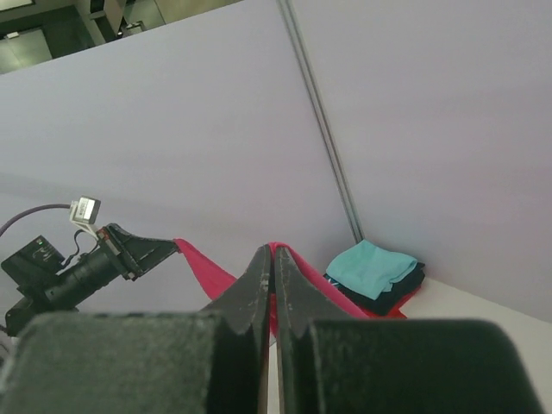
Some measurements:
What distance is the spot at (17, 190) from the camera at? It's 72.5 cm away.
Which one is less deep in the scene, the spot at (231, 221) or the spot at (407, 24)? The spot at (407, 24) is closer to the camera.
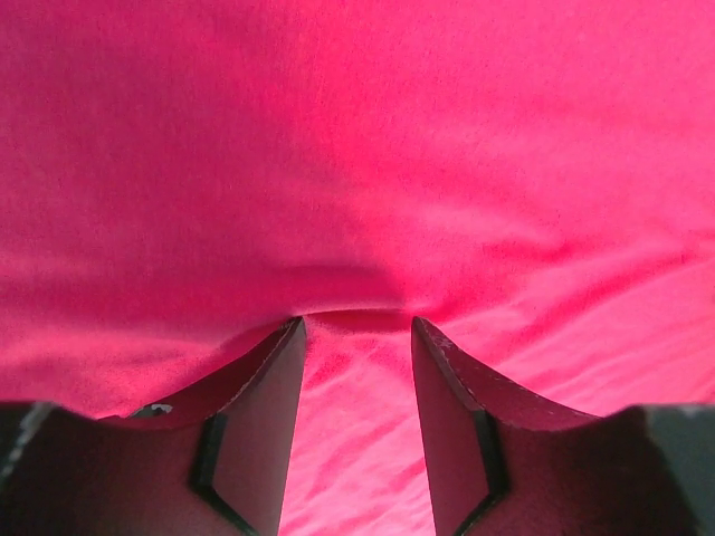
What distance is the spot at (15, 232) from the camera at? It's 10.1 cm away.
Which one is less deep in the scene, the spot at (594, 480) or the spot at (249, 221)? The spot at (594, 480) is closer to the camera.
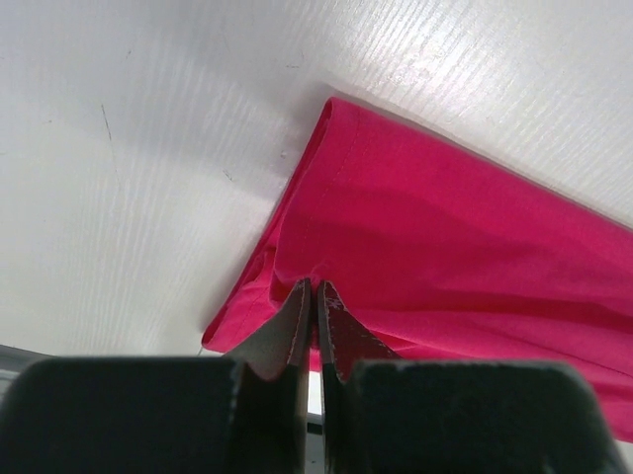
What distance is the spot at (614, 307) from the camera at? It's 24.7 cm away.
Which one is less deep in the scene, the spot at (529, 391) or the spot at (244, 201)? The spot at (529, 391) is closer to the camera.
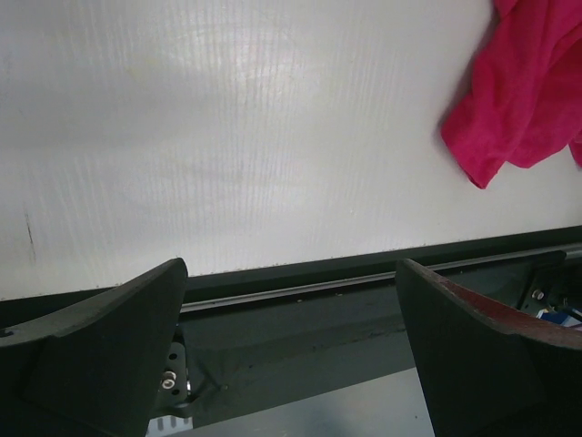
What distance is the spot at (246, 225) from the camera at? It's 26.2 cm away.
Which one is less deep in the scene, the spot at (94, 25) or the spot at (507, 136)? The spot at (94, 25) is closer to the camera.
